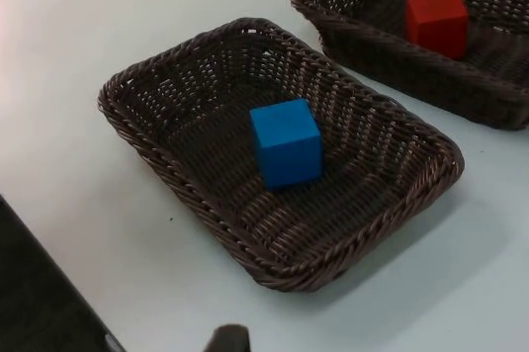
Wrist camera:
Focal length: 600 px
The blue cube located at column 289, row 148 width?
~2.1 in.
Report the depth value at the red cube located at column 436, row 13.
~22.7 in.
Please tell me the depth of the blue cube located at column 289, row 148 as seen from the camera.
~19.1 in.
